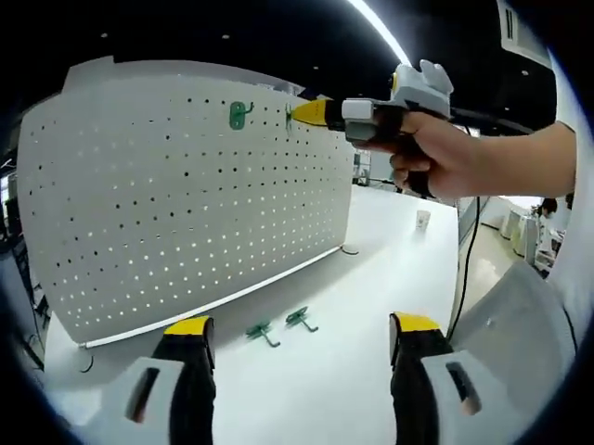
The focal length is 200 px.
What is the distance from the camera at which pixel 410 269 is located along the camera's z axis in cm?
45.6

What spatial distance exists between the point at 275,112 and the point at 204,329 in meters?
0.324

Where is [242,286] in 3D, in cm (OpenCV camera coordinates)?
(-10.9, 11.3, 34.9)

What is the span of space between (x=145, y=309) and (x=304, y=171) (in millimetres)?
386

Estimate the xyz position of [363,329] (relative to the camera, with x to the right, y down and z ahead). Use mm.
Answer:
(104, 169, 280)

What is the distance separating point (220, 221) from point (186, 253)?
0.241ft

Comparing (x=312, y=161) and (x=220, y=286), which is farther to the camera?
(x=312, y=161)

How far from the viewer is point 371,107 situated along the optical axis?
154 mm

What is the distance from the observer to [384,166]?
14.408ft

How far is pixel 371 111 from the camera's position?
155 millimetres

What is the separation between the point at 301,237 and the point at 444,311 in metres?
0.357

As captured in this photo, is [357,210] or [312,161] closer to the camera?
[312,161]

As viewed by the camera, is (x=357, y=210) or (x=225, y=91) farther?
(x=357, y=210)

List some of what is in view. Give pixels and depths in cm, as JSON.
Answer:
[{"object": "white pegboard", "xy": [186, 195], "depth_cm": 23.3}, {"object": "white worktop", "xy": [371, 278], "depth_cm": 42.3}]

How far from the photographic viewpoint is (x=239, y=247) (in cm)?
32.3

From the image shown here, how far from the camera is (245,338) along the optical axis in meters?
0.254

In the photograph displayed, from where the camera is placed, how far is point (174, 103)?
177 mm

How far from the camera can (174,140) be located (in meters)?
0.197
